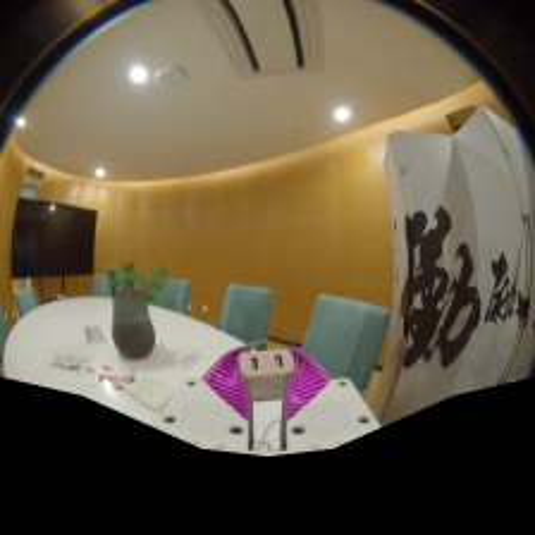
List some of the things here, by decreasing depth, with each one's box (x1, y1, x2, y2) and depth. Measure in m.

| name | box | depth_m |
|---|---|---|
| teal chair | [153, 279, 191, 315] | 1.859 |
| teal chair | [93, 275, 110, 296] | 1.731 |
| teal chair | [220, 284, 272, 349] | 1.540 |
| teal chair | [301, 294, 389, 394] | 0.902 |
| dark gray vase | [112, 294, 155, 358] | 0.642 |
| green potted plant | [107, 263, 167, 358] | 0.642 |

